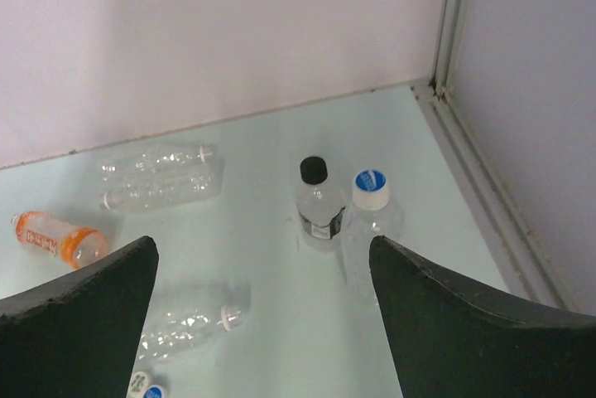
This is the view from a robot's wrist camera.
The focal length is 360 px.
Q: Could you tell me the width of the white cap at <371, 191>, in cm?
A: Something like 2.8 centimetres.
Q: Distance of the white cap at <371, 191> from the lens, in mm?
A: It's about 288 millimetres away.
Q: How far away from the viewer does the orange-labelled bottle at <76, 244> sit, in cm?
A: I'd estimate 53.8 centimetres.
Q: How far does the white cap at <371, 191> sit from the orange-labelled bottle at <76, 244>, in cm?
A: They're about 45.4 centimetres apart.
